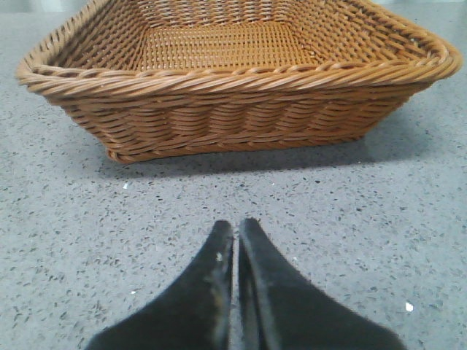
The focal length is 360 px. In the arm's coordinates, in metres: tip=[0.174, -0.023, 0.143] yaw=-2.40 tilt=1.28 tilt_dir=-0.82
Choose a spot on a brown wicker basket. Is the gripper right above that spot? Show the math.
Brown wicker basket: pixel (233, 109)
Where the gripper would land: (229, 328)
Offset right in the image: about 0.000 m
Offset up in the image: about 0.105 m
Image right, in the arm's axes = (cos(yaw), sin(yaw)) = (cos(-2.40), sin(-2.40)) = (-0.737, -0.675)
Image up, in the arm's axes = (-sin(yaw), cos(yaw)) = (0.675, -0.737)
Move = offset right * image right + offset up * image up = 0.000 * (-0.737, -0.675) + 0.105 * (0.675, -0.737) = (0.071, -0.077) m
New position = tip + move = (0.174, -0.023) + (0.071, -0.077) = (0.245, -0.100) m
Distance to move = sqrt(0.071^2 + (-0.077)^2) = 0.105 m
Lined up (within 0.02 m)? 0.105 >= 0.02, so no
